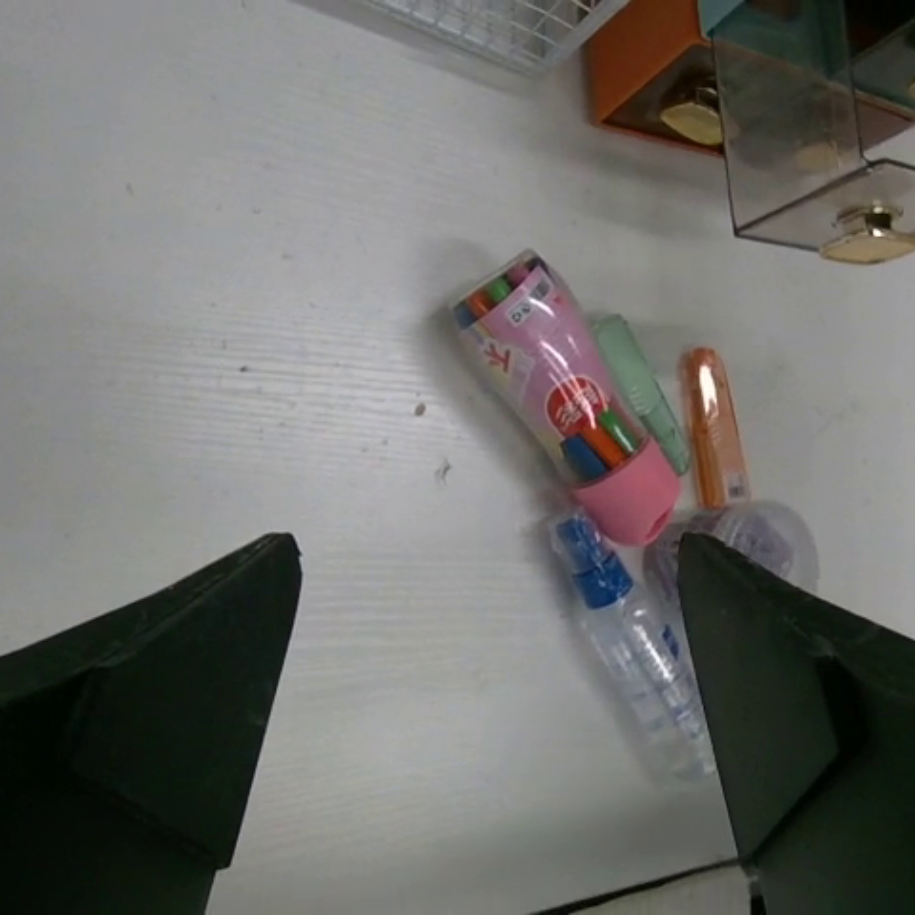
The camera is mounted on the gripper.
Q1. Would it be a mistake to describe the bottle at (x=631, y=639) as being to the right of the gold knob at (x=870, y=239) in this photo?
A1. Yes

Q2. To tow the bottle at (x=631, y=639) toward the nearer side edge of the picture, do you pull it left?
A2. No

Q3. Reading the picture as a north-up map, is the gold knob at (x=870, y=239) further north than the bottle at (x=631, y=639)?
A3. Yes

